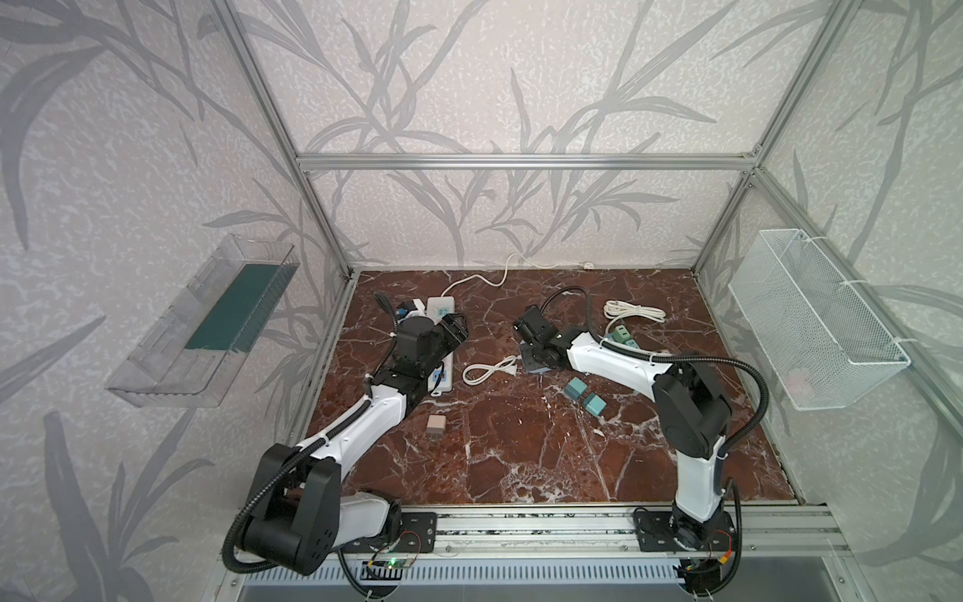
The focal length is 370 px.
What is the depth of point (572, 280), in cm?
123.0
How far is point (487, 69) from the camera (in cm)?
82.5
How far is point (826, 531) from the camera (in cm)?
77.3
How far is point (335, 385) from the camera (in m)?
0.98
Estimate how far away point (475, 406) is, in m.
0.94
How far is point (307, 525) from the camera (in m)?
0.41
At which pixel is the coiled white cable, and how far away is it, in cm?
(612, 310), 111.2 cm
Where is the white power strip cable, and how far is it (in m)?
(587, 266), 1.258 m
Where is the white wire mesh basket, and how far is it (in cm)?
(824, 357), 77.3 cm
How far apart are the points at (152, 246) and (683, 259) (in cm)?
136.2
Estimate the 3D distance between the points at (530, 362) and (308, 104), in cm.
80.2
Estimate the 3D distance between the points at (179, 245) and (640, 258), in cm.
121.7
